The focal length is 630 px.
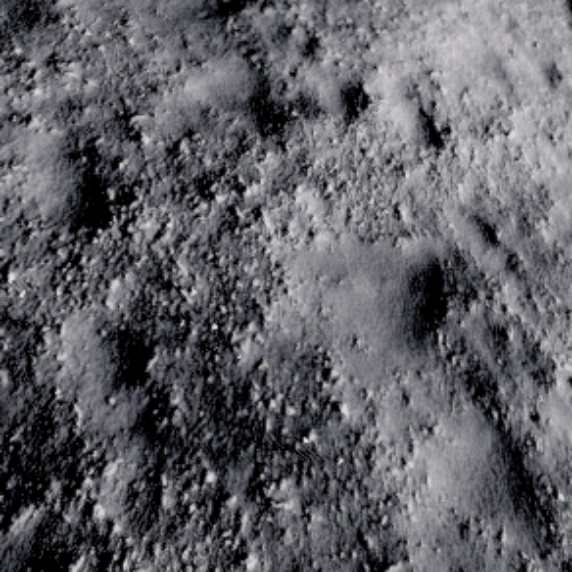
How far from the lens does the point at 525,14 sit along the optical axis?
978 centimetres

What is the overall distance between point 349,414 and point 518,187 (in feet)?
13.7

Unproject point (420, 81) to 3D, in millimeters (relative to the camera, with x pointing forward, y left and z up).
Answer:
(7654, -1665, 2577)

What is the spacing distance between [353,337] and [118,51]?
3.59m

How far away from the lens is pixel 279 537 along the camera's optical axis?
4.21 metres

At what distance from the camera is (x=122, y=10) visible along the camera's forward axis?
6266mm

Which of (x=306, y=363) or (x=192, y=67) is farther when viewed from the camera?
(x=192, y=67)

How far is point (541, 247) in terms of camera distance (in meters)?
7.02

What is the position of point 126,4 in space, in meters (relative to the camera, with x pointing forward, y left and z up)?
(6.33, 1.72, 3.03)

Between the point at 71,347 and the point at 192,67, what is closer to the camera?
the point at 71,347

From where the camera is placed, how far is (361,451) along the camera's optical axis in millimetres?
4696

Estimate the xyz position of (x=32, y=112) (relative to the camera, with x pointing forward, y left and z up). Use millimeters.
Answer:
(5201, 2216, 1518)

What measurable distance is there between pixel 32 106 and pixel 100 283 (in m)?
1.84

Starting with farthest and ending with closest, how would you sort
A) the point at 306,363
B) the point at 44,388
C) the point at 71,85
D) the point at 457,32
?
the point at 457,32 > the point at 71,85 > the point at 306,363 > the point at 44,388

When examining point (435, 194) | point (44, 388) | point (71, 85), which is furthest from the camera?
point (435, 194)

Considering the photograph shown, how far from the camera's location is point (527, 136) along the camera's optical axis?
8.20 m

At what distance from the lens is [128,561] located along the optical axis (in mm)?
3842

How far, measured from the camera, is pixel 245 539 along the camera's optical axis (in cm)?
414

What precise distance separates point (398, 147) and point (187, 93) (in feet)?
7.93

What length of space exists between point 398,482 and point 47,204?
3340 mm

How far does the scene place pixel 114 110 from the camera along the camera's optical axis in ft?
18.2

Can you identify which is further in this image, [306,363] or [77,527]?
[306,363]

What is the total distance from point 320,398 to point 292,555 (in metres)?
1.08
